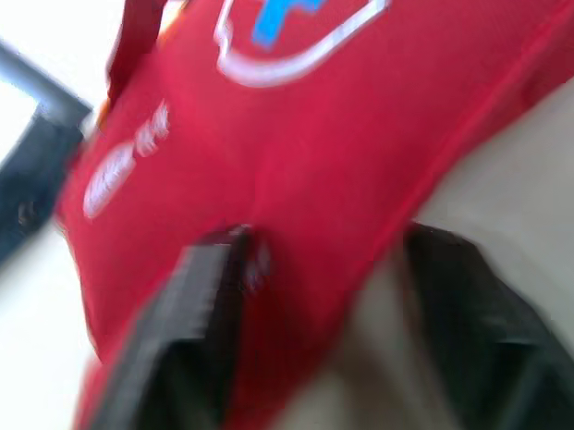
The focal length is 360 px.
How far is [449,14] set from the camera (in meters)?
0.08

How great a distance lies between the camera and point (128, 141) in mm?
177

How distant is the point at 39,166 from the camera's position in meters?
0.39

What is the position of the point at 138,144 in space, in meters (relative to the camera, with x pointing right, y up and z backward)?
(-0.071, 0.033, -0.171)

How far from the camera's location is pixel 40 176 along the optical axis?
382mm

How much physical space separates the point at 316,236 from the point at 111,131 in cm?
15.1

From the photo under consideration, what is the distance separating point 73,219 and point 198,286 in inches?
5.82

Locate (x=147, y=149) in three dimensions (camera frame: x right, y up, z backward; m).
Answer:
(-0.064, 0.030, -0.165)

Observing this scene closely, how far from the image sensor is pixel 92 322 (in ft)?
0.47

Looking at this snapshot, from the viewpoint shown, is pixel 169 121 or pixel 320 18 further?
pixel 169 121

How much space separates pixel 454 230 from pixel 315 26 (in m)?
0.08

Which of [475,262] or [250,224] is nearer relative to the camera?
[475,262]

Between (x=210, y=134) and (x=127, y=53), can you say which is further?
(x=127, y=53)

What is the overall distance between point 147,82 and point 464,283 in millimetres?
180

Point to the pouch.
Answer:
[266, 115]

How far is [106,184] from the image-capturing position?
0.17 meters

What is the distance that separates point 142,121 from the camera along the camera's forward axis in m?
0.18

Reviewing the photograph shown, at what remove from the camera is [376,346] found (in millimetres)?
83
